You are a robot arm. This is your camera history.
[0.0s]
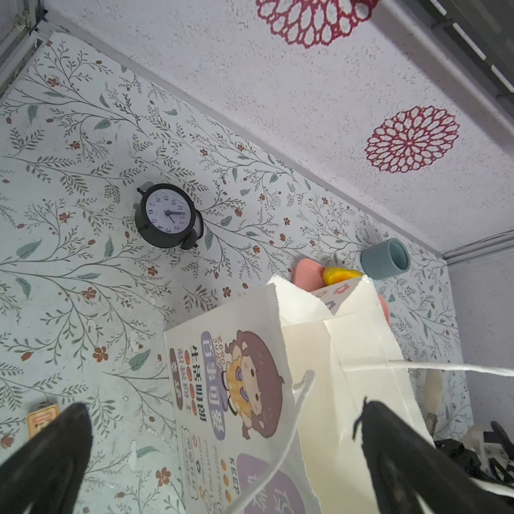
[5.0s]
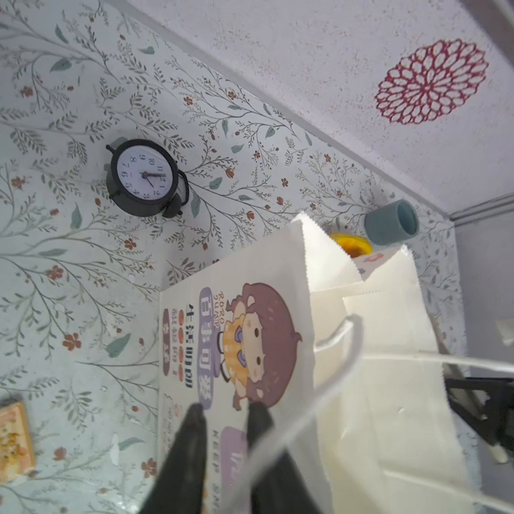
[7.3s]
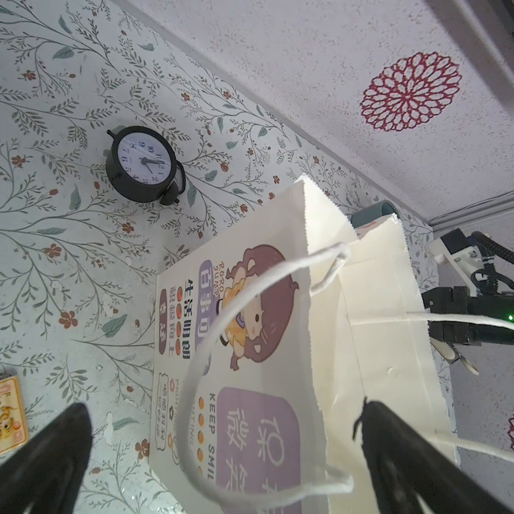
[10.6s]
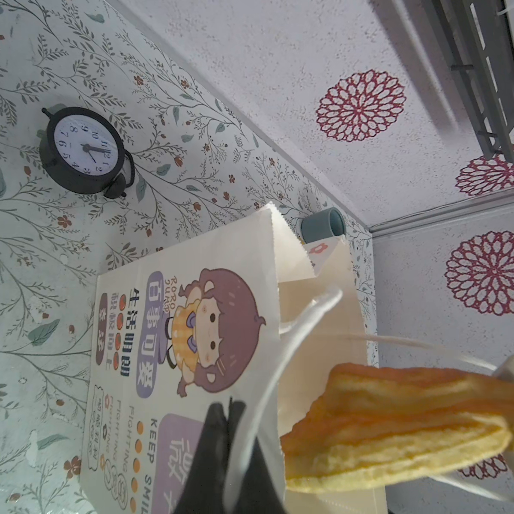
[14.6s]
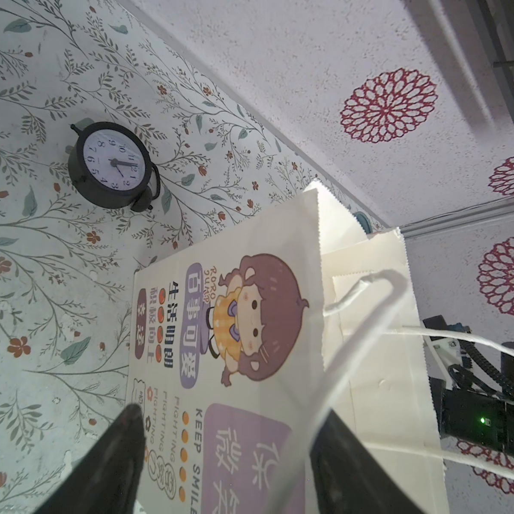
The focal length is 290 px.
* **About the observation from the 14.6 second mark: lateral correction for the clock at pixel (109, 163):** Left 13.6 centimetres.
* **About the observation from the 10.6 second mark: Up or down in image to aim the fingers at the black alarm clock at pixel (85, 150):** Up.
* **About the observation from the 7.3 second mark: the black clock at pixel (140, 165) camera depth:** 37.4 centimetres.
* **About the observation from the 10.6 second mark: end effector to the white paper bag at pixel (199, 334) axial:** 4.2 centimetres.
